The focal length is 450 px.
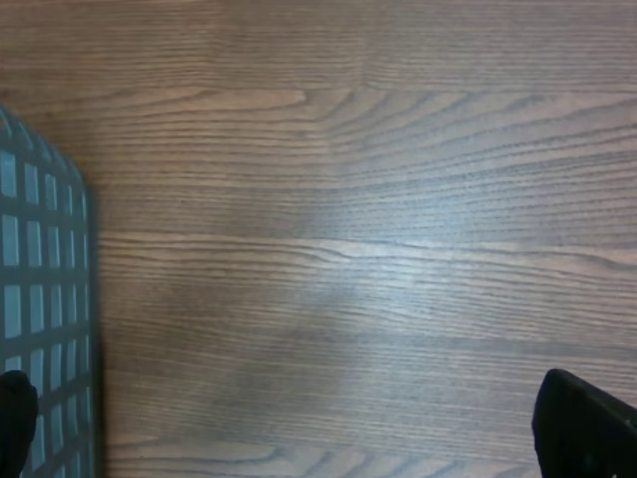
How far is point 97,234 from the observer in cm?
35.7

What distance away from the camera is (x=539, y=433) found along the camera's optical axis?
0.089 metres

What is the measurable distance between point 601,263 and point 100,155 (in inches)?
16.05

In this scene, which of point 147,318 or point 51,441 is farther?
point 147,318

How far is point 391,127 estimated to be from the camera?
1.206 ft

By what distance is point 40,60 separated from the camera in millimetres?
370

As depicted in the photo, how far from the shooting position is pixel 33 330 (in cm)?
23.2

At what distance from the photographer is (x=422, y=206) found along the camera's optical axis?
362 millimetres

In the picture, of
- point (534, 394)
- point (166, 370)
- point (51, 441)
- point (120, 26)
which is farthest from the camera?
point (120, 26)

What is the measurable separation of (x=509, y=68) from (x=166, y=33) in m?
0.285

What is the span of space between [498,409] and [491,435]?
290 mm

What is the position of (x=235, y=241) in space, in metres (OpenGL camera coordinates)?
(-0.068, -0.002, -0.358)

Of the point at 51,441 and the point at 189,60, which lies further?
the point at 189,60

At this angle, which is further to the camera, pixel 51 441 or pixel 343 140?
pixel 343 140

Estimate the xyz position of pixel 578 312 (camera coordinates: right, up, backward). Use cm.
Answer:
(19.3, -5.5, -35.6)

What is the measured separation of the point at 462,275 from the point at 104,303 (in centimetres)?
28.7

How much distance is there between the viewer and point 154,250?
357 millimetres

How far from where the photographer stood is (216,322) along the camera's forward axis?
35.3 cm

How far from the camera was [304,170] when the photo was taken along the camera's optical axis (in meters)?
0.364

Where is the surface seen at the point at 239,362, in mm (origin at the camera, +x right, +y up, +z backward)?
(-63, -98, -350)

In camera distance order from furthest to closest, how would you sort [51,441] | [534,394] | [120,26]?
[120,26], [51,441], [534,394]

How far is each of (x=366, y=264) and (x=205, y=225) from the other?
133mm

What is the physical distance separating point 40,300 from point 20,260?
31 mm
